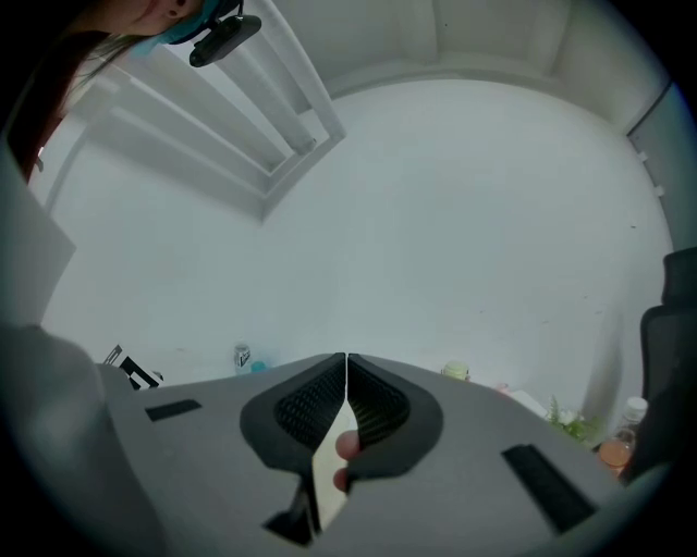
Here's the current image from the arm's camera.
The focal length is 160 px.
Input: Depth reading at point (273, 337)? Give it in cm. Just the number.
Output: 73.8
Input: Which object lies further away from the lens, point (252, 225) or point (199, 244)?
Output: point (252, 225)
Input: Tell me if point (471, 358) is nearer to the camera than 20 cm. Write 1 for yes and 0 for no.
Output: 0
